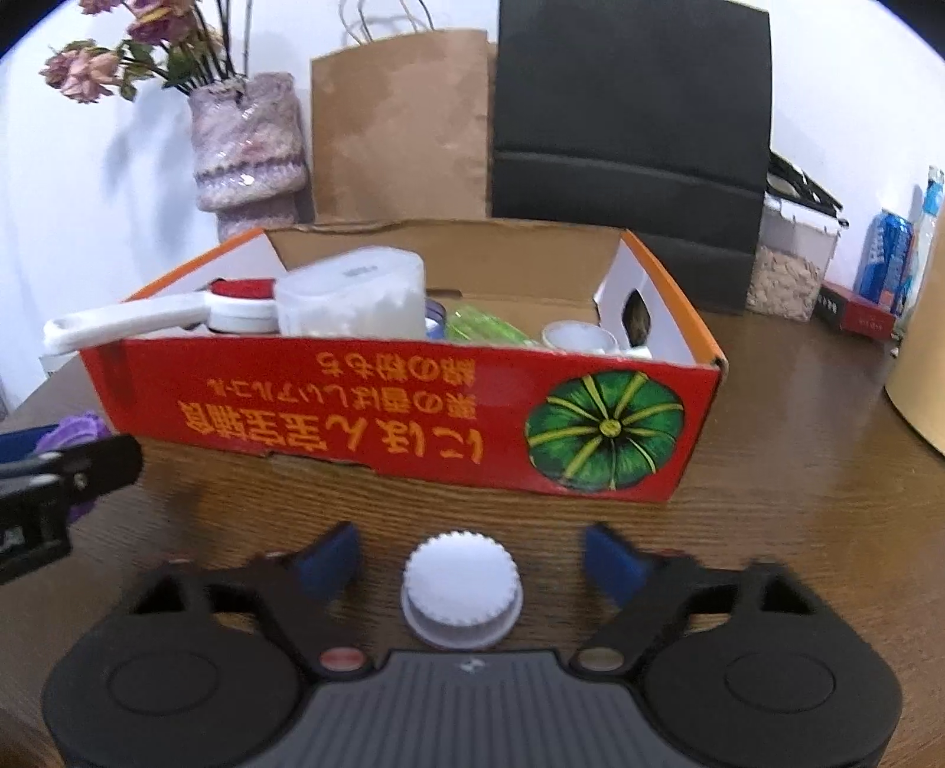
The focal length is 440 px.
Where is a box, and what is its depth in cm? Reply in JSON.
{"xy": [539, 419], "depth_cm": 15.8}
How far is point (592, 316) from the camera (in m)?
0.34
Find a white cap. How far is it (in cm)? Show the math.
Position in the image: (460, 593)
Endpoints: (401, 591), (521, 591)
Apparent size = 521 - 401 = 120 px
True size: about 3.8 cm
Depth = focal length * true size / apparent size = 440 * 3.8 / 120 = 13.9 cm
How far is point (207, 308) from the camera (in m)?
0.21
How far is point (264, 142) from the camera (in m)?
0.34
